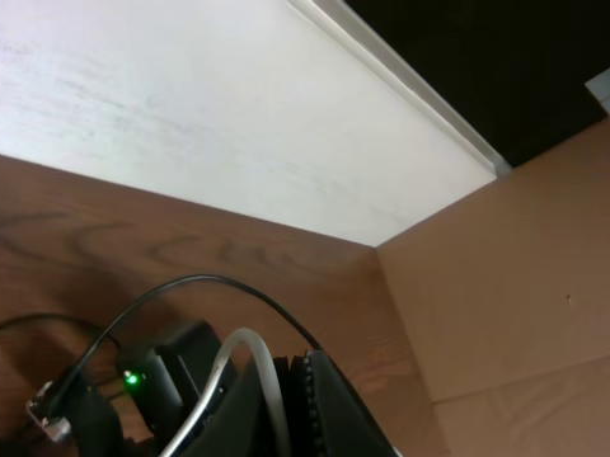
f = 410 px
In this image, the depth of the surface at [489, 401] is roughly 906 millimetres.
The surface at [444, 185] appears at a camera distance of 920 millimetres.
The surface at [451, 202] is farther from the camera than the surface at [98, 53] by 615 millimetres.
